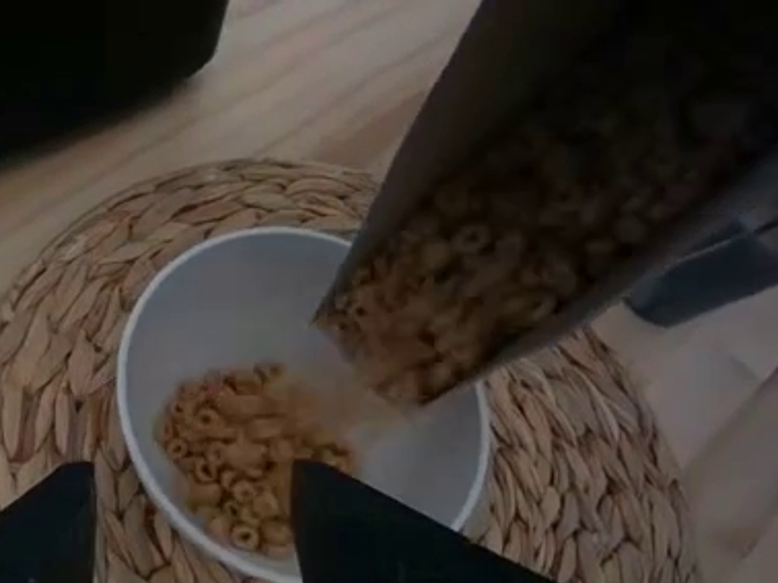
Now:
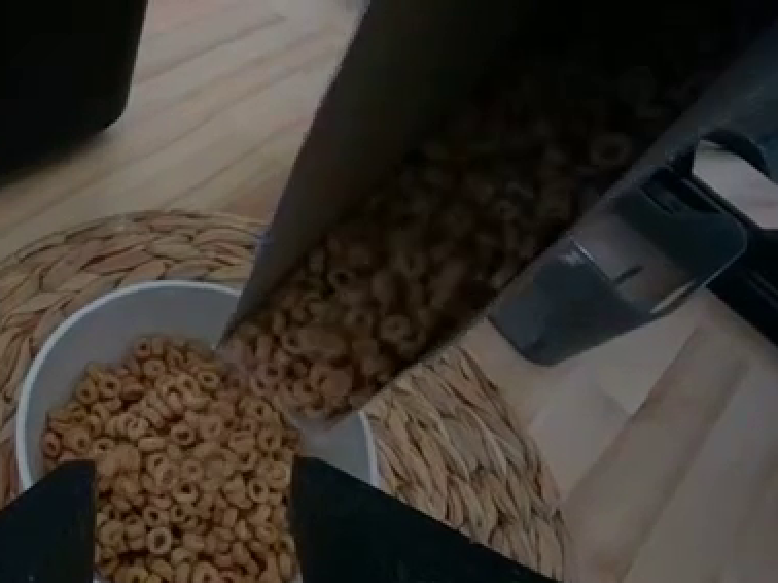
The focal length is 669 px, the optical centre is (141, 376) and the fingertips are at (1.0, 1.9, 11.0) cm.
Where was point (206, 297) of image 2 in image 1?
[308, 245]
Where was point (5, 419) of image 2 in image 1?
[96, 368]
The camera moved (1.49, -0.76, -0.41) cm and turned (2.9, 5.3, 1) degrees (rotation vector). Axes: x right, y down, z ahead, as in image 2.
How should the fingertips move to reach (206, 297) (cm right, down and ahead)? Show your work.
In image 1: (308, 245)
Lens distortion: small
Corrected for the turn = (308, 245) rotated by (-2.9, -5.3, -1) degrees = (240, 280)
Disparity in x = 240 - 206 = 34 px
Pixels from centre = 240 - 141 = 99 px
Depth = (focal length · move right - pixels from centre · move ahead) / disparity = (669 · 1.49 - 99 · (-0.41)) / 34 = (996.81 - (-40.59)) / 34 = 1037.4 / 34 = 30.5 cm
Right of the camera = (x - centre x) · depth / focal length = (206 - 141) · 30.5 / 669 = 3.0 cm
Down from the camera = (y - centre y) · depth / focal length = (297 - 376) · 30.5 / 669 = -3.6 cm
Offset = (right, down, depth) - fingertips = (3.0, -3.6, 30.5) - (1.0, 1.9, 11.0) = (2.0, -5.5, 19.5) cm
Would the fingertips close on that exact spot? no
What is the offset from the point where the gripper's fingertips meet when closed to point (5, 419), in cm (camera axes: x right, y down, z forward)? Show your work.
In image 1: (96, 368)
Lens distortion: small
Corrected for the turn = (96, 368) rotated by (-2.9, -5.3, -1) degrees = (33, 403)
Disparity in x = 33 - 5 = 28 px
Pixels from centre = 33 - 141 = -108 px
Depth = (focal length · move right - pixels from centre · move ahead) / disparity = (669 · 1.49 - (-108) · (-0.41)) / 28 = (996.81 - 44.28) / 28 = 952.53 / 28 = 34.0 cm
Right of the camera = (x - centre x) · depth / focal length = (5 - 141) · 34.0 / 669 = -6.9 cm
Down from the camera = (y - centre y) · depth / focal length = (419 - 376) · 34.0 / 669 = 2.2 cm
Offset = (right, down, depth) - fingertips = (-6.9, 2.2, 34.0) - (1.0, 1.9, 11.0) = (-7.9, 0.3, 23.0) cm
Would the fingertips close on that exact spot? no
